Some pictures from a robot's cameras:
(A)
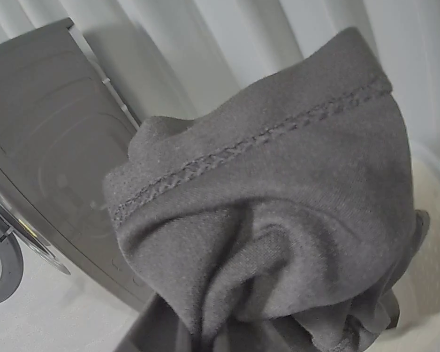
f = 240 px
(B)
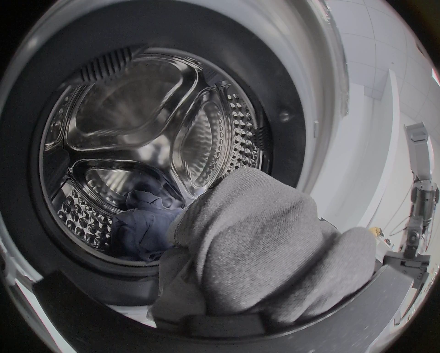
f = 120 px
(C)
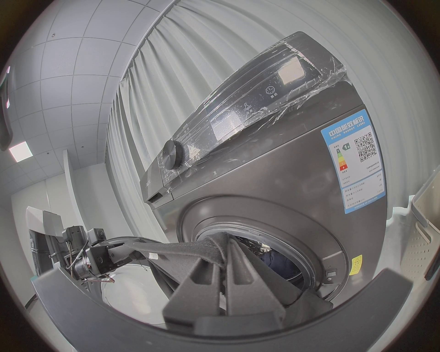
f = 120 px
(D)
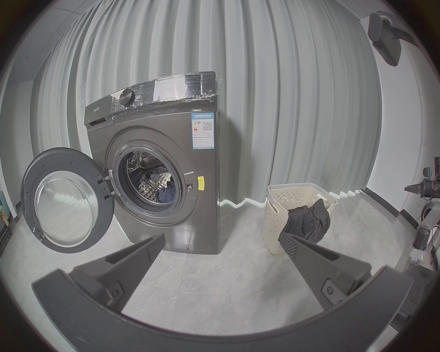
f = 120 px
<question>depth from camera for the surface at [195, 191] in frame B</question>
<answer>Roughly 440 millimeters.</answer>
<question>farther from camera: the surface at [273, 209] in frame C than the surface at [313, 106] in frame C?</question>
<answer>Yes.</answer>
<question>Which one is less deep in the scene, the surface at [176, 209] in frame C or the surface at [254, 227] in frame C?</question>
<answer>The surface at [254, 227] in frame C.</answer>
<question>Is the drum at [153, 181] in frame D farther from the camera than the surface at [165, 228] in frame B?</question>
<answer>Yes.</answer>
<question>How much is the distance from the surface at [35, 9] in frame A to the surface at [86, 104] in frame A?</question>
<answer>Roughly 498 millimeters.</answer>
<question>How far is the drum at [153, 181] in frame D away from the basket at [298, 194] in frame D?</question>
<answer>Roughly 977 millimeters.</answer>
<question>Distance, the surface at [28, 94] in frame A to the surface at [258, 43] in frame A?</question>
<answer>Roughly 533 millimeters.</answer>
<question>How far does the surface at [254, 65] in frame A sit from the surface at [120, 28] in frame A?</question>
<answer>Roughly 426 millimeters.</answer>
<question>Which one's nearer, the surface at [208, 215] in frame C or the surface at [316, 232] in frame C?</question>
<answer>The surface at [316, 232] in frame C.</answer>
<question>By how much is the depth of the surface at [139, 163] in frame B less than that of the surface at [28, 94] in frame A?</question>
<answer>132 millimeters.</answer>
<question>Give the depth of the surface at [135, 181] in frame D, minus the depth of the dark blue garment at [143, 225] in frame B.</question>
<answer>419 millimeters.</answer>
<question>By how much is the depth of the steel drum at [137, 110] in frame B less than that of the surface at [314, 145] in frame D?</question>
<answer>665 millimeters.</answer>
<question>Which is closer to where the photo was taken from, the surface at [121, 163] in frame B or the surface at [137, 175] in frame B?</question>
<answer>The surface at [121, 163] in frame B.</answer>
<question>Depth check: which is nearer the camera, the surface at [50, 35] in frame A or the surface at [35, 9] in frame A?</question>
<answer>The surface at [50, 35] in frame A.</answer>
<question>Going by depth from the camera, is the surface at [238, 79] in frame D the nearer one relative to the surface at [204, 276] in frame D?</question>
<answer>No.</answer>
